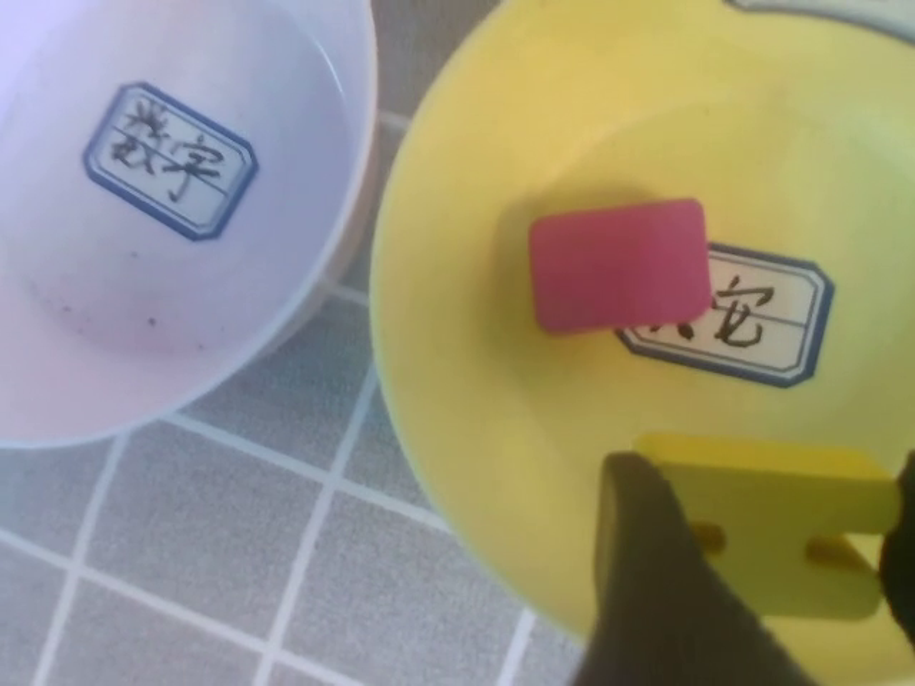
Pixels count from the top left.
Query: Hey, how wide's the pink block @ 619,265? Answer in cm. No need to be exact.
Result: 2 centimeters
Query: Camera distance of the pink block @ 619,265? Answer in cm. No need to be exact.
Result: Close to 17 centimeters.
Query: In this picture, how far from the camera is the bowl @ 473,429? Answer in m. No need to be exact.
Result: The depth is 0.16 meters.
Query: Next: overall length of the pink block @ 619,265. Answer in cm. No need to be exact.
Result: 3 centimeters, roughly.
